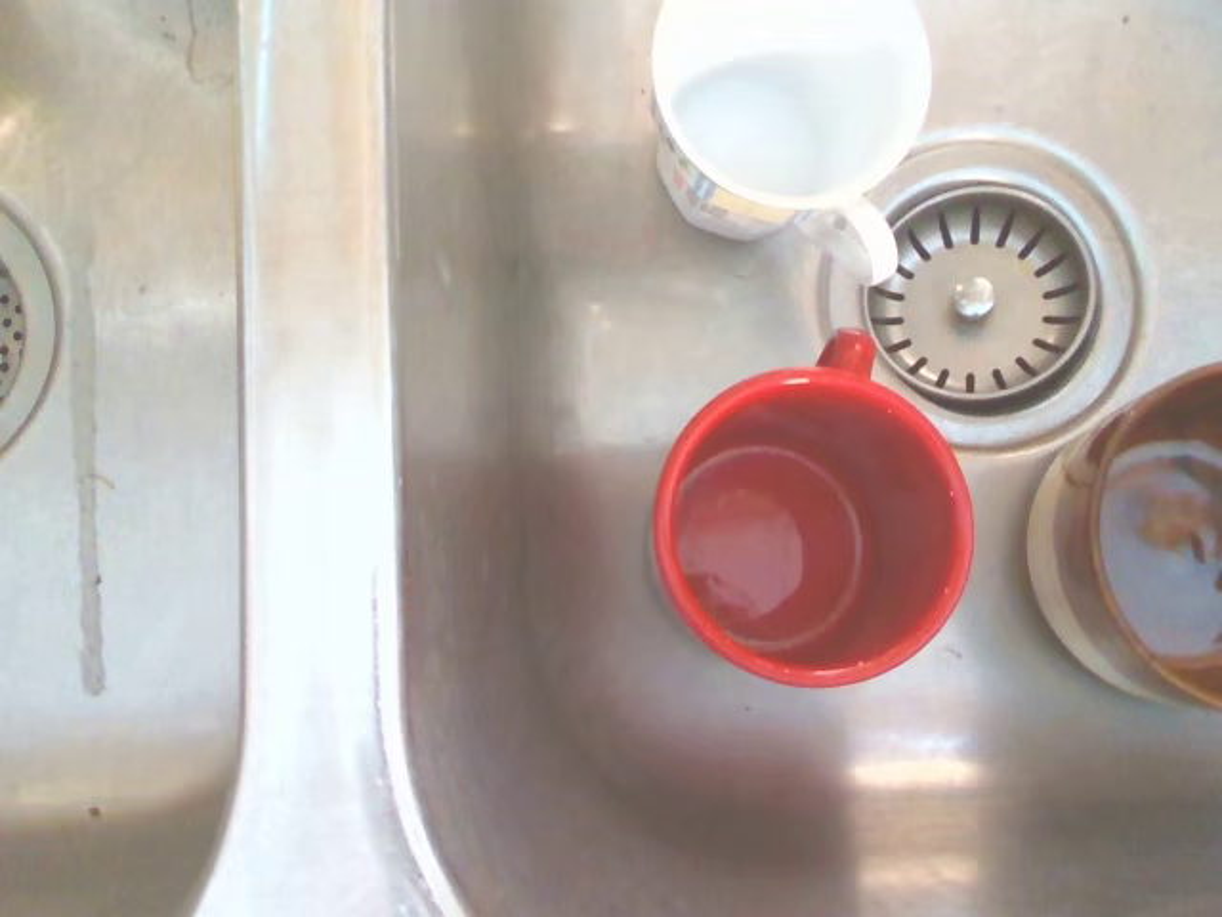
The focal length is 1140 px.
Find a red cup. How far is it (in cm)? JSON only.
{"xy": [810, 526], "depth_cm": 43.0}
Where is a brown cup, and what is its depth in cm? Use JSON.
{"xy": [1148, 533], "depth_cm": 43.3}
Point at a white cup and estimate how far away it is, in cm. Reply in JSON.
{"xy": [787, 98], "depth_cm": 41.1}
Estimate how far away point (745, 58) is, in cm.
40.6
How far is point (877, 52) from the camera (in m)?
0.369
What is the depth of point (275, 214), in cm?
23.0
